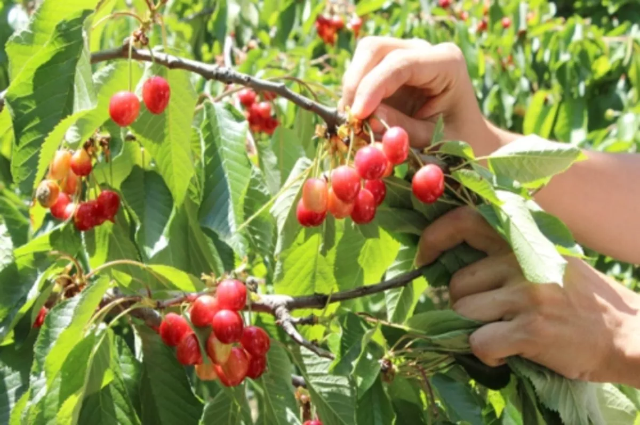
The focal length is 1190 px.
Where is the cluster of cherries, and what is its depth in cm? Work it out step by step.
Position in the image: (366, 182)
Opposite edges: (295, 211), (435, 165)
Apparent size = sqrt((435 - 295)^2 + (211 - 165)^2) = 147 px
True size ≈ 8.0 cm
Depth = focal length * true size / apparent size = 1190 * 8.0 / 147 = 64.8 cm
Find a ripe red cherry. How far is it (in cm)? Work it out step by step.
Position in the image: (428, 183)
Opposite edges: (424, 202), (432, 163)
Apparent size = sqrt((432 - 424)^2 + (202 - 163)^2) = 40 px
True size ≈ 2.1 cm
Depth = focal length * true size / apparent size = 1190 * 2.1 / 40 = 62.5 cm
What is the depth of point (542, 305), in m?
0.663
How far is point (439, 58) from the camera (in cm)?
74.6
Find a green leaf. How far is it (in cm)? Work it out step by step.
Position in the image: (224, 173)
Opposite edges: (221, 105), (234, 249)
Apparent size = sqrt((234 - 221)^2 + (249 - 105)^2) = 145 px
True size ≈ 8.5 cm
Depth = focal length * true size / apparent size = 1190 * 8.5 / 145 = 69.8 cm
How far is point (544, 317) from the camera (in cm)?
66.1
